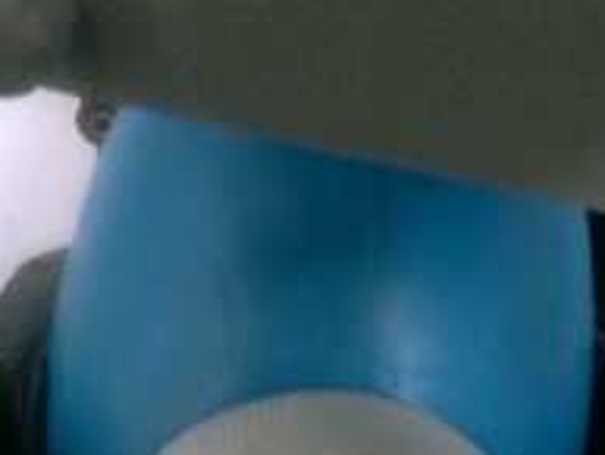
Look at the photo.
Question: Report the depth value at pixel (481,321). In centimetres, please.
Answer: ~7.2cm

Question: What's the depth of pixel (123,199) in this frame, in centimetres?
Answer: ~7.2cm

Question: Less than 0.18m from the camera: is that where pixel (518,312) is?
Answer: yep

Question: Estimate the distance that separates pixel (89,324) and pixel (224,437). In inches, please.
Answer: ~0.9in

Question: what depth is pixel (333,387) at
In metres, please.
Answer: ~0.066m

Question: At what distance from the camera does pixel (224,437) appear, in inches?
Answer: ~2.3in

